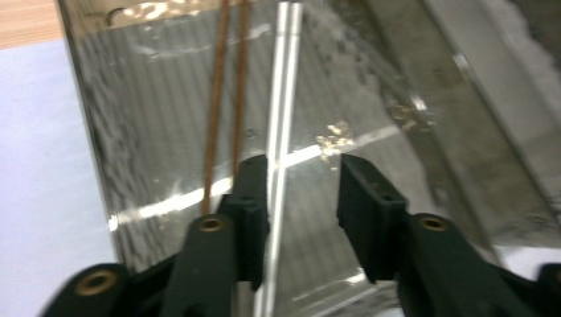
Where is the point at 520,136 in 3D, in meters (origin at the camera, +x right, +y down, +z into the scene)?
(0.205, -0.019, 0.243)

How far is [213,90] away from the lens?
0.209 meters

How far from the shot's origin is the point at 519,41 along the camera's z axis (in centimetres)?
27.1

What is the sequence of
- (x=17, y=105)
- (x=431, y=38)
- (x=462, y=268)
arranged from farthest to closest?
(x=431, y=38) → (x=17, y=105) → (x=462, y=268)

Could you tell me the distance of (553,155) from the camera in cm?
24.3

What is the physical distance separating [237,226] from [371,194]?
0.036 metres

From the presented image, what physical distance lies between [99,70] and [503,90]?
0.312 metres

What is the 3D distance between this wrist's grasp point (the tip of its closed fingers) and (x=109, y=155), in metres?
0.087

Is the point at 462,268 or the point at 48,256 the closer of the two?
the point at 462,268

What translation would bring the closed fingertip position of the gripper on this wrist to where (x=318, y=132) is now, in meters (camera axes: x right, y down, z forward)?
(0.018, -0.027, 0.101)

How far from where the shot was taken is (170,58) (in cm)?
21.2

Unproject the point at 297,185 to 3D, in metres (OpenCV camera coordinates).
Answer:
(0.012, 0.019, 0.201)

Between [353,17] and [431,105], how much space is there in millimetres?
100

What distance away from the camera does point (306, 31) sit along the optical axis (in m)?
0.236

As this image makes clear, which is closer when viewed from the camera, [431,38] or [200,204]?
[200,204]

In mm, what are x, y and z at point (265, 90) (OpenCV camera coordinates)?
(-11, -52, 216)

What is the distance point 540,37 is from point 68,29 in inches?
14.86

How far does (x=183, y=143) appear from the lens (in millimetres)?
196

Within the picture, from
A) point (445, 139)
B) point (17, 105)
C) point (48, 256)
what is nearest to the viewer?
point (48, 256)

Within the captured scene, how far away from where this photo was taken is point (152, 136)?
0.194 m

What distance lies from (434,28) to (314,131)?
0.158 meters

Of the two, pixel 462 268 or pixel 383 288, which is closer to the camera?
pixel 462 268

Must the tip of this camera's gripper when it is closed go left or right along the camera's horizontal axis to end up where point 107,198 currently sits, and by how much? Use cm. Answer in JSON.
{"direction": "left", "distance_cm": 7.6}

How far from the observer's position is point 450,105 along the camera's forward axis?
0.787ft

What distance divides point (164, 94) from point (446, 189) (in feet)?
0.724

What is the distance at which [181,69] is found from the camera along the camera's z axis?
8.30 inches

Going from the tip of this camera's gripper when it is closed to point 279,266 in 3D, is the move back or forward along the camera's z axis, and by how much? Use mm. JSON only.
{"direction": "forward", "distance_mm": 72}
